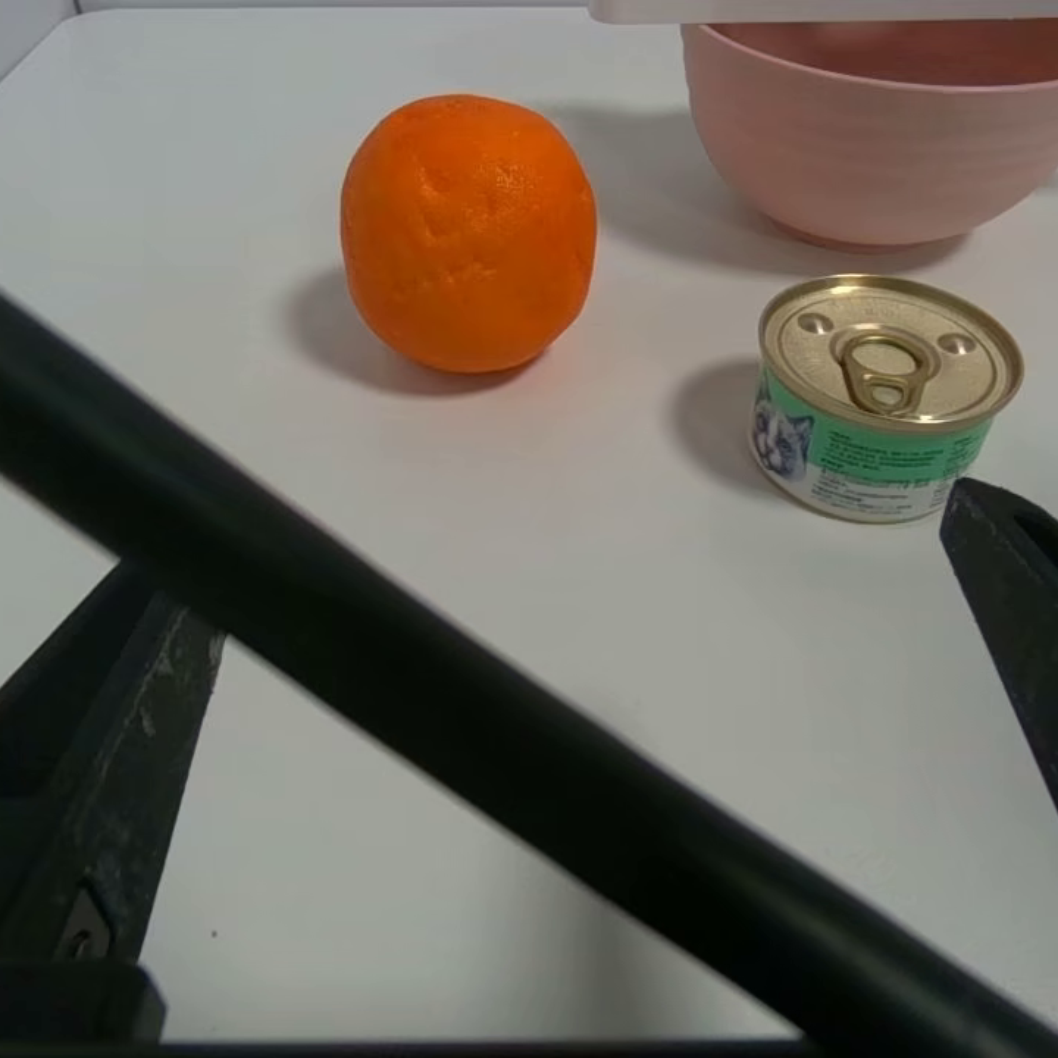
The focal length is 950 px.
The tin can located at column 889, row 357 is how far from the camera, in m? about 0.241 metres
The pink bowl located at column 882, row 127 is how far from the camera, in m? about 0.277 metres
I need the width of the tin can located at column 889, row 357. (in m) about 0.056 metres
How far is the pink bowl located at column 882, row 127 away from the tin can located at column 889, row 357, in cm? about 8.4 centimetres
